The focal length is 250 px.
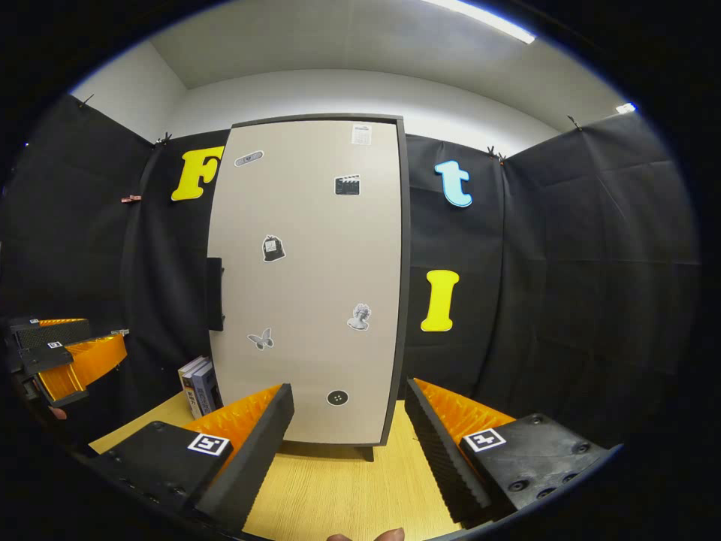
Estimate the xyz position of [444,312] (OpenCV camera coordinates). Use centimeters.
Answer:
(38.7, 21.4, 105.4)

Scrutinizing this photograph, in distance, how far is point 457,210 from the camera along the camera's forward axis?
1.046 m

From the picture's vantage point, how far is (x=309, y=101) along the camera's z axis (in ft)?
3.414

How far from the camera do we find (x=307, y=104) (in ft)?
3.402

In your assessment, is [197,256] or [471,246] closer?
[197,256]

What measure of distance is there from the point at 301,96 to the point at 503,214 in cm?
132.6

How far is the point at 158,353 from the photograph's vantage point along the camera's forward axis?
28.33 inches

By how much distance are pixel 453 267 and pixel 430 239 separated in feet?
0.586

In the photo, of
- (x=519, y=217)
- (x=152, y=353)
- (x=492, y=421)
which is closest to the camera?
(x=492, y=421)

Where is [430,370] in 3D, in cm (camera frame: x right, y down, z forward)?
(35.1, 54.6, 105.9)

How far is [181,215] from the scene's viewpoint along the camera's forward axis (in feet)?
2.598

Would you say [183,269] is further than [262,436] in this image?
Yes

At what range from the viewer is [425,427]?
9.4 cm

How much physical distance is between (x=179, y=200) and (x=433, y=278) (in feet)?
3.901

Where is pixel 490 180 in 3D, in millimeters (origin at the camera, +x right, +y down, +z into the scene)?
(690, -532, 1062)

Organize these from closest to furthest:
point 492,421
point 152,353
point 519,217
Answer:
point 492,421, point 152,353, point 519,217

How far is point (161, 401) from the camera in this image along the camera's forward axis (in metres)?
0.684

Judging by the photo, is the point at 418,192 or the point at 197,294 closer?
the point at 197,294

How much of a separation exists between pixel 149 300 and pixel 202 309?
0.885 feet

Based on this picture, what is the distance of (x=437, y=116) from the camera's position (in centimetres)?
112.5

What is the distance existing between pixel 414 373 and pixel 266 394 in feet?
3.612

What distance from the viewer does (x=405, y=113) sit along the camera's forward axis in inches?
43.87

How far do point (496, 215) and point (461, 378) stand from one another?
94.7 centimetres
